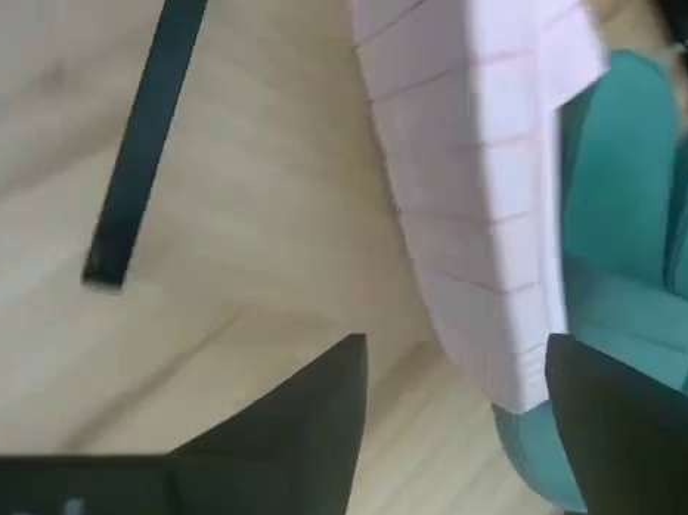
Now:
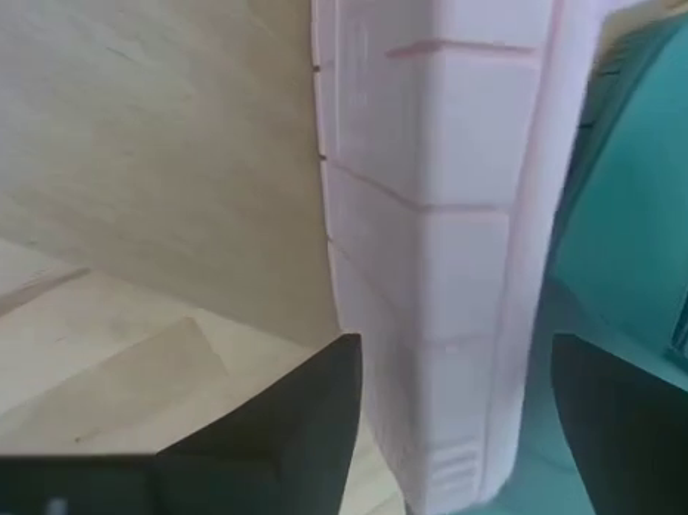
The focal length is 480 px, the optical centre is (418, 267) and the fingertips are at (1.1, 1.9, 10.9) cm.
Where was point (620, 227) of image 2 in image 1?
[601, 211]
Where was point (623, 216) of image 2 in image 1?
[601, 203]
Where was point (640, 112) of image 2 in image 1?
[594, 127]
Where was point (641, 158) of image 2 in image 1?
[604, 159]
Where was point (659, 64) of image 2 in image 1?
[598, 92]
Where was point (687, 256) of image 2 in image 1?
[655, 219]
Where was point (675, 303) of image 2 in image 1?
[657, 251]
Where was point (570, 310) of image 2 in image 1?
[583, 270]
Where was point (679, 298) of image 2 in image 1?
[659, 247]
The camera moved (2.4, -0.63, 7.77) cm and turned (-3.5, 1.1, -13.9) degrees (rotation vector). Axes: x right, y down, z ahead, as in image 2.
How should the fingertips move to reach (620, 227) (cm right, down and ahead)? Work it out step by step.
Same point in image 1: (601, 211)
Lens distortion: small
Corrected for the turn = (601, 211) rotated by (3.5, -1.1, 13.9) degrees = (603, 226)
Shift in x = 603 - 620 = -17 px
Pixels from centre = 603 - 418 = 185 px
Depth = (focal length * move right - pixels from centre * move ahead) / shift = (480 * 2.4 - 185 * 7.77) / (-17) = (1152 - 1437.45) / (-17) = -285.45 / (-17) = 16.8 cm
Right of the camera = (x - centre x) * depth / focal length = (620 - 418) * 16.8 / 480 = 7.1 cm
Down from the camera = (y - centre y) * depth / focal length = (227 - 267) * 16.8 / 480 = -1.4 cm
Offset = (right, down, depth) - fingertips = (7.1, -1.4, 16.8) - (1.1, 1.9, 10.9) = (6.0, -3.3, 5.9) cm
Is that point where the fingertips would close? no
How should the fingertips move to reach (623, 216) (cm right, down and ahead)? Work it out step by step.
Same point in image 1: (601, 203)
Lens distortion: small
Corrected for the turn = (601, 203) rotated by (3.5, -1.1, 13.9) degrees = (605, 219)
Shift in x = 605 - 623 = -18 px
Pixels from centre = 605 - 418 = 187 px
Depth = (focal length * move right - pixels from centre * move ahead) / shift = (480 * 2.4 - 187 * 7.77) / (-18) = (1152 - 1452.99) / (-18) = -300.99 / (-18) = 16.7 cm
Right of the camera = (x - centre x) * depth / focal length = (623 - 418) * 16.7 / 480 = 7.1 cm
Down from the camera = (y - centre y) * depth / focal length = (216 - 267) * 16.7 / 480 = -1.8 cm
Offset = (right, down, depth) - fingertips = (7.1, -1.8, 16.7) - (1.1, 1.9, 10.9) = (6.0, -3.7, 5.8) cm
Is that point where the fingertips would close? no
